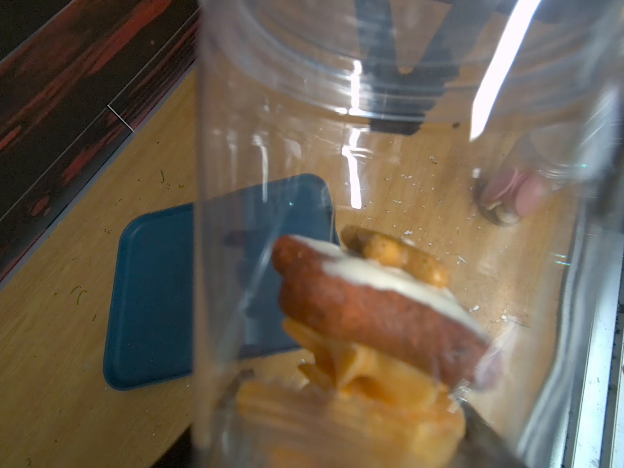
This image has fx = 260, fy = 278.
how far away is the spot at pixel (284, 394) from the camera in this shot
2.4 inches
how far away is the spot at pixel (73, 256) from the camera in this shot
16.7 inches
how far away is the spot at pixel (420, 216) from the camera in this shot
12.7 inches
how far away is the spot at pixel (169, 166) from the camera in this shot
18.2 inches
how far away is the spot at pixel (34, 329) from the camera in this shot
15.3 inches
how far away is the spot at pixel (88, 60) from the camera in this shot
17.5 inches
